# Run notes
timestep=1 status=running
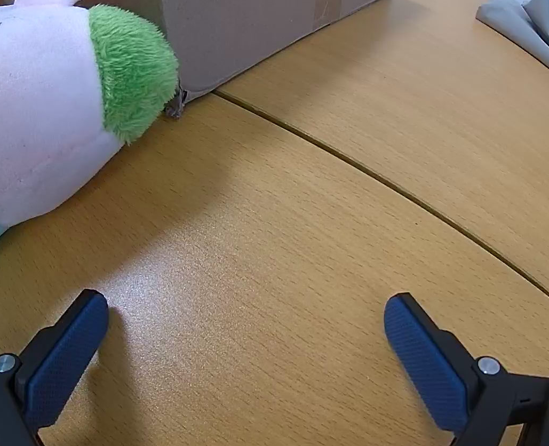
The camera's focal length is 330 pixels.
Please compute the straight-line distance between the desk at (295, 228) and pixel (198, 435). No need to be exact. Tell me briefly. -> roughly 88 millimetres
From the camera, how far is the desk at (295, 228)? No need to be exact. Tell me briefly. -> Maybe 135 millimetres.
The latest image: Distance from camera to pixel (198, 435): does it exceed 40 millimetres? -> yes
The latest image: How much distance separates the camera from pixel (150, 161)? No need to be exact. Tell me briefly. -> 150 millimetres from the camera.
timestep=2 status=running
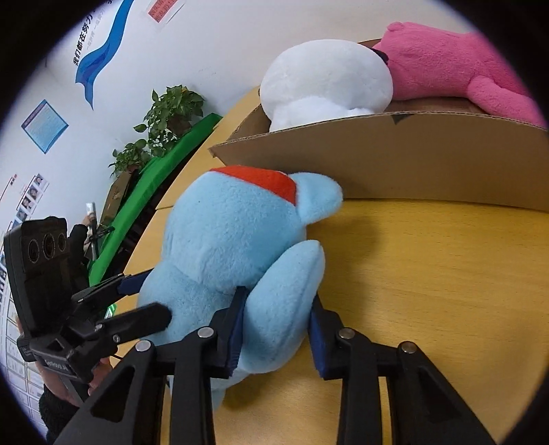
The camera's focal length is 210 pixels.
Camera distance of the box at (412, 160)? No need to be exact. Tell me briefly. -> Around 114 millimetres.
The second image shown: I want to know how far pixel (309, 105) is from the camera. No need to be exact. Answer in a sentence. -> I'd say 164 millimetres.
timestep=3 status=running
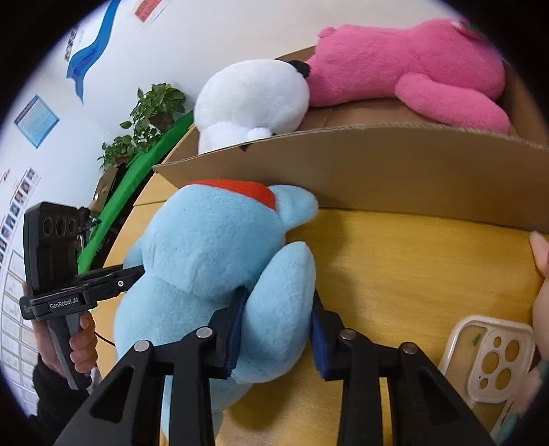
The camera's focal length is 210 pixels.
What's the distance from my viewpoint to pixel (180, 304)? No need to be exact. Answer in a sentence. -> I'd estimate 105 millimetres.
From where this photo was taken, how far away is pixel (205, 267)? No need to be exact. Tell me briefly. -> About 108 millimetres from the camera.
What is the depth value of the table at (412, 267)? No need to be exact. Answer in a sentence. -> The depth is 122 millimetres.
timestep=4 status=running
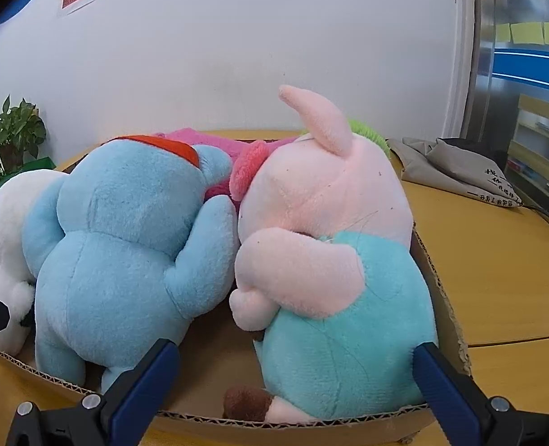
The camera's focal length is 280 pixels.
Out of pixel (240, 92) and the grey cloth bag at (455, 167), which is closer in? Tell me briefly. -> The grey cloth bag at (455, 167), I think.
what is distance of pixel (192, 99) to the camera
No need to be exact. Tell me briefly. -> Close to 869 millimetres.
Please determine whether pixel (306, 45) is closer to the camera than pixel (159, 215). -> no
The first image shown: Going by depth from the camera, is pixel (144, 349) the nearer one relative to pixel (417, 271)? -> yes
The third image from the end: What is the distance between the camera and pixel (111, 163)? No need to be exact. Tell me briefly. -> Approximately 1541 millimetres.
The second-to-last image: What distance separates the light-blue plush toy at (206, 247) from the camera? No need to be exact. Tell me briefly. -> Roughly 110 millimetres.
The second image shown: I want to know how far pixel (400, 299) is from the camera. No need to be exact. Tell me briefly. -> About 120 millimetres.
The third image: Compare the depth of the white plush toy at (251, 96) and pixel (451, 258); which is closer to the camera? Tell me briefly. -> Should be pixel (451, 258).
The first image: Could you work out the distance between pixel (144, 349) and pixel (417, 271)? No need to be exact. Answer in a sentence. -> It comes to 111 millimetres.
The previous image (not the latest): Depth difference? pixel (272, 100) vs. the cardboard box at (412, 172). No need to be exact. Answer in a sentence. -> The gap is 96 millimetres.
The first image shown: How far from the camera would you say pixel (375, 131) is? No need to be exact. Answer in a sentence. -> It's 172 millimetres away.
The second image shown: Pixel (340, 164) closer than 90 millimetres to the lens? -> no
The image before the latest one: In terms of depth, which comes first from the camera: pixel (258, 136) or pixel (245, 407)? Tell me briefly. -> Pixel (245, 407), I think.
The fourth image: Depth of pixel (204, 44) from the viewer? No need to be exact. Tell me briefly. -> About 766 millimetres from the camera.
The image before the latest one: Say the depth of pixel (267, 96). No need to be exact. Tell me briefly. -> About 192 millimetres from the camera.
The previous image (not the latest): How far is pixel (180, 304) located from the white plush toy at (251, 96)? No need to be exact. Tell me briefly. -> Roughly 205 millimetres in a straight line.
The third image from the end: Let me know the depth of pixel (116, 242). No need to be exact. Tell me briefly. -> Approximately 764 millimetres.
